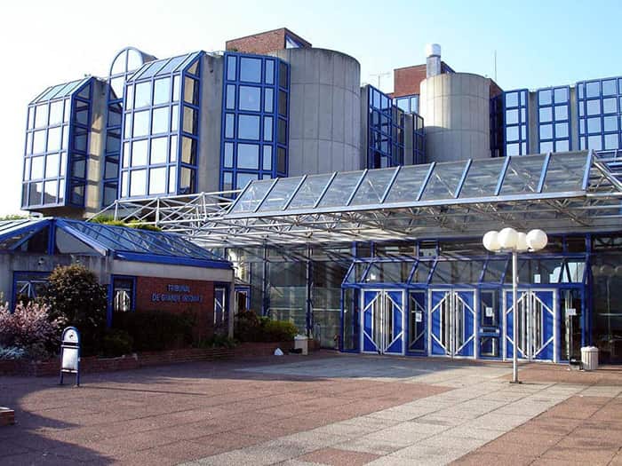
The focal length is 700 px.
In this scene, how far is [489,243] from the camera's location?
1802cm

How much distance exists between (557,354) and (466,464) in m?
15.9

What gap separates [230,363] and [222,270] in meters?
5.02

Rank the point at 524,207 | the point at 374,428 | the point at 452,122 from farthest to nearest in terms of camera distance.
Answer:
the point at 452,122, the point at 524,207, the point at 374,428

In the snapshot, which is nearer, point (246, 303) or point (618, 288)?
point (618, 288)

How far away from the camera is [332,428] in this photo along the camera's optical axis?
1066 centimetres

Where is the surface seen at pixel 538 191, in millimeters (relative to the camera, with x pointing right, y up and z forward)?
(6001, 1100, 18500)

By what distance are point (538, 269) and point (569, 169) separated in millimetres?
5699

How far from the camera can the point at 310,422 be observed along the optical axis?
1115cm

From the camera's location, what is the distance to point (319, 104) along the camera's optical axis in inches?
1786

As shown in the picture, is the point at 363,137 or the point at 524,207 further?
the point at 363,137

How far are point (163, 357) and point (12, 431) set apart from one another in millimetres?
10637

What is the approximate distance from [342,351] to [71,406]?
16354 millimetres

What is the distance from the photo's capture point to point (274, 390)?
14938mm

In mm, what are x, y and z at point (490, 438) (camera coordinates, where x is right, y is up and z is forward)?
(2543, -2901, 9930)

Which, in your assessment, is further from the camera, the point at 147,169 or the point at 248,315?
the point at 147,169

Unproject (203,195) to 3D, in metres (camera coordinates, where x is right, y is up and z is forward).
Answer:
(-4.62, 1.60, 30.08)

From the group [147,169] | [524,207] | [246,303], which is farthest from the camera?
[147,169]

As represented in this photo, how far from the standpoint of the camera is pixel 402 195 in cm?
2130

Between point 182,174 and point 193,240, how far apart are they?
33.5 feet

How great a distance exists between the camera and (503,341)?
23.8m

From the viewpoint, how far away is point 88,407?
11859 mm

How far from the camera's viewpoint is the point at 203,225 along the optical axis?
29.0m
